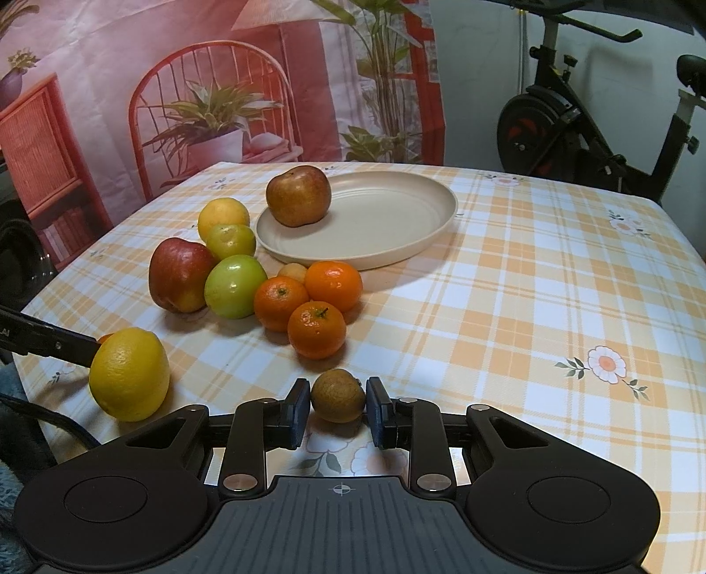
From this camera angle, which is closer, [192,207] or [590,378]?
[590,378]

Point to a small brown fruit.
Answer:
(339, 395)

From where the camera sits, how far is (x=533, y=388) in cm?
15.9

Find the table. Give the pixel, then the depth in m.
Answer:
[530, 274], 0.231 m

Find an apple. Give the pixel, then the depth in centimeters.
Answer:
(299,195), 30.3 centimeters

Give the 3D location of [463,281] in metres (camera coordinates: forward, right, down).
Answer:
(0.238, 0.096, -0.021)

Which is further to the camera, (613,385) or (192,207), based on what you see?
(192,207)

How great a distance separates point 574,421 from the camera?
136 millimetres

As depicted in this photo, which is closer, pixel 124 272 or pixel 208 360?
pixel 208 360

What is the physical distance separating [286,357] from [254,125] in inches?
28.43

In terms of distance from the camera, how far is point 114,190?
0.63 metres

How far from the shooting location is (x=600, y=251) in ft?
0.78

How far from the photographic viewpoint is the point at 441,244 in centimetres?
28.2

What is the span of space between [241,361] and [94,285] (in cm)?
30.2

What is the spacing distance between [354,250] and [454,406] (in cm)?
17.0

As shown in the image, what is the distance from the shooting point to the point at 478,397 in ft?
0.54

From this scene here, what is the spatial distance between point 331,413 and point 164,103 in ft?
2.58

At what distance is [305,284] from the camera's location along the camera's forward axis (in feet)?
0.75

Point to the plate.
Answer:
(397, 239)

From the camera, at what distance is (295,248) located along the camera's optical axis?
0.31m

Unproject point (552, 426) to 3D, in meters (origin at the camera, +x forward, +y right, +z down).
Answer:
(0.139, 0.114, 0.062)
